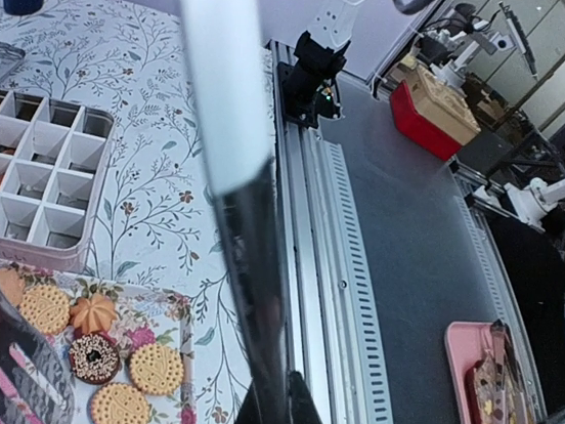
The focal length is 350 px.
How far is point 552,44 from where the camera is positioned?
10.816 ft

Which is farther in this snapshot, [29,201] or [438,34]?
[438,34]

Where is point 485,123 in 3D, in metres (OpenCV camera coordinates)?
(2.859, -1.232, 4.234)

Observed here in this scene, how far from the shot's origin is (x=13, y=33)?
406mm

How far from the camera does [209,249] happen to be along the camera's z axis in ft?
1.237

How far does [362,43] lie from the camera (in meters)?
0.795

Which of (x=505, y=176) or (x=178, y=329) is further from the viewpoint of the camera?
(x=505, y=176)

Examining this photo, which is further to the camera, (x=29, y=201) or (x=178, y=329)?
(x=178, y=329)

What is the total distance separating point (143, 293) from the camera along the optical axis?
302 millimetres

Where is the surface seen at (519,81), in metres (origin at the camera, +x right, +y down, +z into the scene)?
(3.249, -1.767, 3.790)

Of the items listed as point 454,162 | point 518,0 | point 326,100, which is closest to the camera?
point 326,100

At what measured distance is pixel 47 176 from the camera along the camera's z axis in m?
0.279

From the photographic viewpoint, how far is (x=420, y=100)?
750 millimetres

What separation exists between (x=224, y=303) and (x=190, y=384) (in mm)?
98

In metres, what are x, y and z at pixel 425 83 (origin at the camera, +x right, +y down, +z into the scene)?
(0.348, -0.311, 0.761)

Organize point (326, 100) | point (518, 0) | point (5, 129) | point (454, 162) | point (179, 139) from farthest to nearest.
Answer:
point (518, 0) > point (454, 162) > point (326, 100) > point (179, 139) > point (5, 129)

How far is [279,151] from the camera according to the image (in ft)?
1.748

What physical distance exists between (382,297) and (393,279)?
0.147ft

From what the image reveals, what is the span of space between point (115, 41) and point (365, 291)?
1.867 ft

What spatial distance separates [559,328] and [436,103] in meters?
0.671

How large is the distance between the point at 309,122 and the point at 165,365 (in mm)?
464

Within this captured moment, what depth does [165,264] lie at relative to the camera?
0.341 metres

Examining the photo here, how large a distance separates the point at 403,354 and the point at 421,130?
55.7 cm
